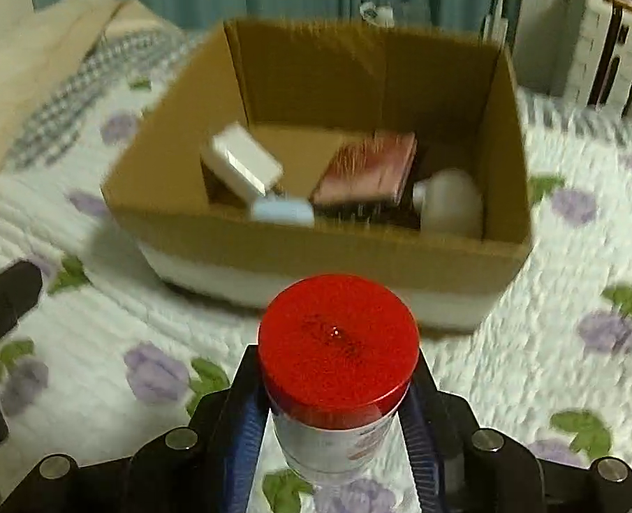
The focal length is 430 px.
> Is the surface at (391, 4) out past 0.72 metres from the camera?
yes
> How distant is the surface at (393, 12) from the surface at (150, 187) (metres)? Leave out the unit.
1.463
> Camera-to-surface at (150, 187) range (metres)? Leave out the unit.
0.250
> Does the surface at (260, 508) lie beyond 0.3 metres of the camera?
no
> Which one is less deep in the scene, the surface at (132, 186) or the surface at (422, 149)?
surface at (132, 186)
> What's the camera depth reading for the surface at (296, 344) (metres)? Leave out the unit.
0.092
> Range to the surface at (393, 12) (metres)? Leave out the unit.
1.380
